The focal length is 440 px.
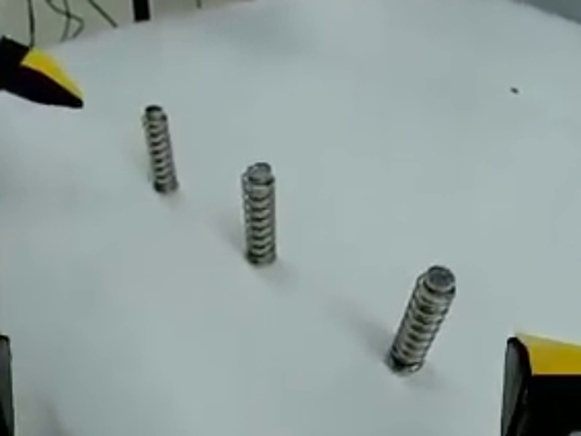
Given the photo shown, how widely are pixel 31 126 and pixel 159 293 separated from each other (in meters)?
0.245

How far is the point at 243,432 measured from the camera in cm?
16.0

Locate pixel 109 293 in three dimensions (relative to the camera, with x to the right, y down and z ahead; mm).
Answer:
(-92, 41, 211)

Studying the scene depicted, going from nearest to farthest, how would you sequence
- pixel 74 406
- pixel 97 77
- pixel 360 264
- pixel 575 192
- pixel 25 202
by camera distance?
pixel 74 406, pixel 360 264, pixel 25 202, pixel 575 192, pixel 97 77

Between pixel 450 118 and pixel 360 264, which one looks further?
pixel 450 118

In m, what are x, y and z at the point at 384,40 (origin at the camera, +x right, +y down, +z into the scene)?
(0.135, -0.240, 0.555)

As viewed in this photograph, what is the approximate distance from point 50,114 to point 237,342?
0.307 meters

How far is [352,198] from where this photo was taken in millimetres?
282

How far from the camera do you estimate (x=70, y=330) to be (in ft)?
0.624

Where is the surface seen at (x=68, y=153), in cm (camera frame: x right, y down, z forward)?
(-17.6, -4.8, 31.3)

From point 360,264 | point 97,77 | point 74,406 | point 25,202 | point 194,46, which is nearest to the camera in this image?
point 74,406

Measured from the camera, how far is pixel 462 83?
1.465 feet

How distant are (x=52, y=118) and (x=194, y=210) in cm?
20.7

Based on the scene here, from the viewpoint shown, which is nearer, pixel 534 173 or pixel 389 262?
pixel 389 262

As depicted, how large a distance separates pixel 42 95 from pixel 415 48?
46.9 centimetres

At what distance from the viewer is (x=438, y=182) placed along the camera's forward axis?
0.976 feet

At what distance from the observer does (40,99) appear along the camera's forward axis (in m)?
0.227

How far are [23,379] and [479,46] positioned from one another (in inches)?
25.67

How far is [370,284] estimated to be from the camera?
22.4 cm

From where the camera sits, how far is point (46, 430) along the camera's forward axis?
0.147m

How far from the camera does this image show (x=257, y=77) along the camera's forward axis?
1.425 ft

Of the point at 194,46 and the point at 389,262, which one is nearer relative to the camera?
the point at 389,262

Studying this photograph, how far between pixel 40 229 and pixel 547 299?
0.305 metres
